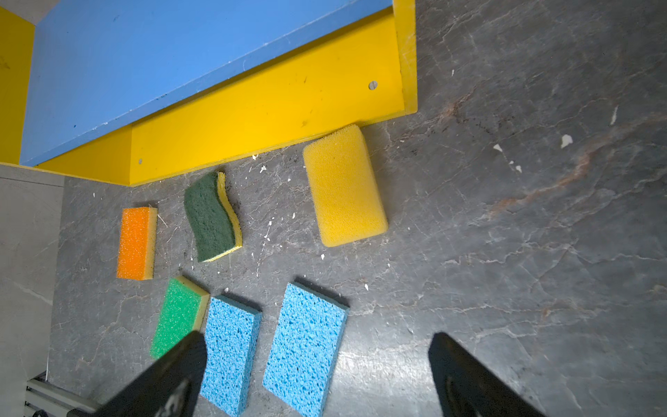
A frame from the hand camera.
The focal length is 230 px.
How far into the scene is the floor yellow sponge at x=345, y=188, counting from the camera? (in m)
0.248 m.
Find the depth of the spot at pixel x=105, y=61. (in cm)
24.0 cm.
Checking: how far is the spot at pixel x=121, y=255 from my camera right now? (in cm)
40.6 cm.
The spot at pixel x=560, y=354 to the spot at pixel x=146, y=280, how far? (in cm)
54.2 cm.
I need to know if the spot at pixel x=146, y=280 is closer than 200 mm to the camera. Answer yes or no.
No.
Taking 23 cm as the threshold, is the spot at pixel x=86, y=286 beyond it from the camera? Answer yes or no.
Yes.
